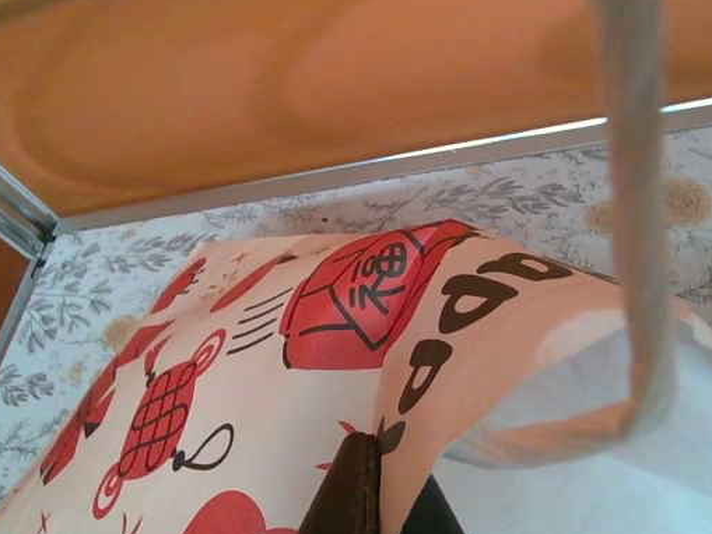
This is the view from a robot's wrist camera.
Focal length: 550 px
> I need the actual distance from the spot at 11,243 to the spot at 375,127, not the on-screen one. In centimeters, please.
Close to 37.8 centimetres.
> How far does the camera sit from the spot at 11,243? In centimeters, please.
53.9 centimetres from the camera.
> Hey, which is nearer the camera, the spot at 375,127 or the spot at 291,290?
It looks like the spot at 291,290 is nearer.
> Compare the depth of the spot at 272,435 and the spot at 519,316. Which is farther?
the spot at 272,435
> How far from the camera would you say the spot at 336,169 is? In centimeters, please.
Roughly 45.9 centimetres from the viewpoint.
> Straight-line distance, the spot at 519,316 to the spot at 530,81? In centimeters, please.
About 34.8 centimetres.
